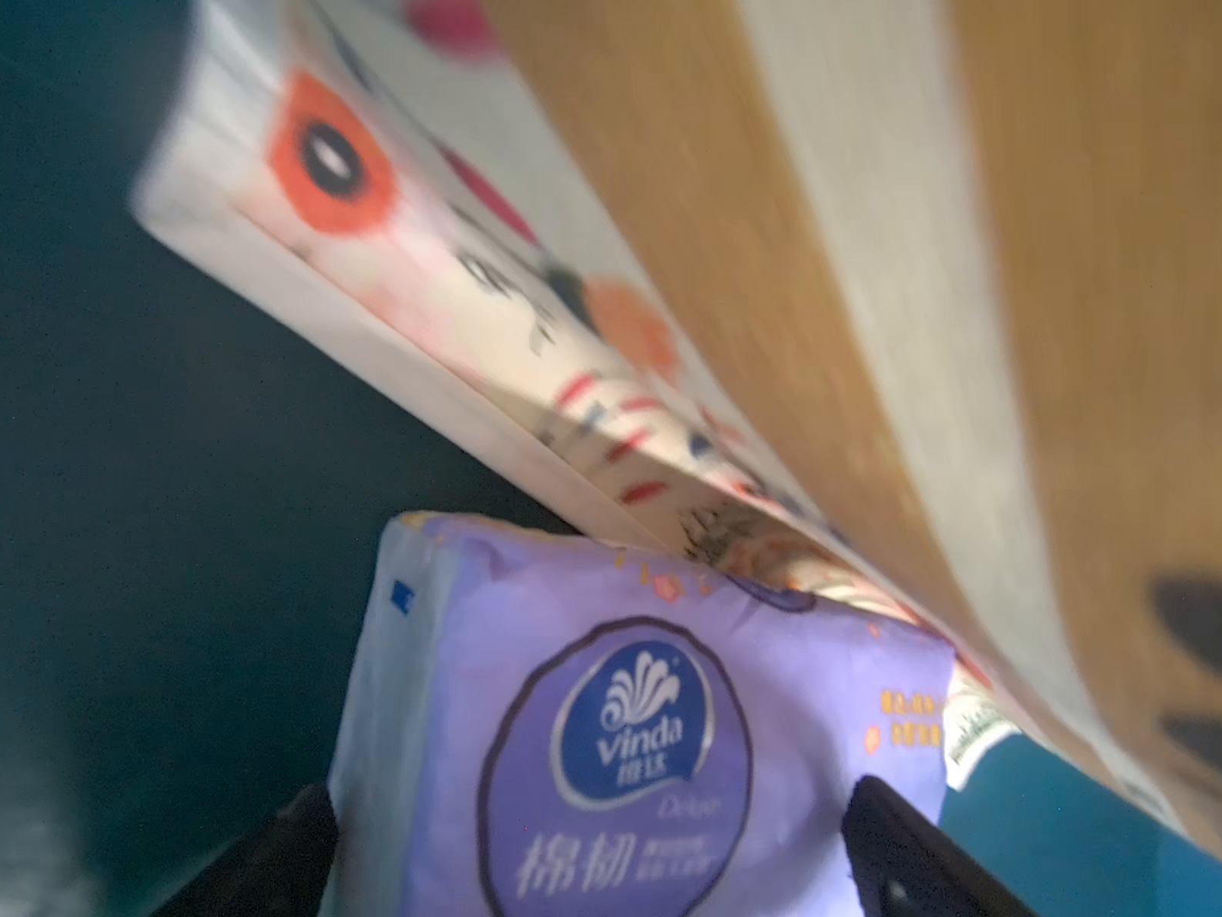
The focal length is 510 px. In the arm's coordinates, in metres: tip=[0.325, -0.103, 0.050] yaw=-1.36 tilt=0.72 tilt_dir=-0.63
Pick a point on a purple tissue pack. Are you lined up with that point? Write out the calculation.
Purple tissue pack: at (619, 724)
Where the gripper would land, going straight down: (596, 763)
Offset right in the picture ≈ -0.006 m, ignoring height (the point only appears right of the landing spot because of the viewpoint)
Offset up in the picture ≈ 0.015 m
Picture right, in the arm's axes = (cos(yaw), sin(yaw)) = (cos(-1.36), sin(-1.36)) = (0.209, -0.978)
Picture up, in the arm's axes = (-sin(yaw), cos(yaw)) = (0.978, 0.209)
Move = offset right × picture right + offset up × picture up = -0.006 × (0.209, -0.978) + 0.015 × (0.978, 0.209) = (0.013, 0.009) m
Target = tip + move = (0.325, -0.103) + (0.013, 0.009) = (0.338, -0.094) m
Length of the move = √(0.013² + 0.009²) = 0.016 m
Lined up (within 0.02 m)? 0.016 < 0.02, so yes
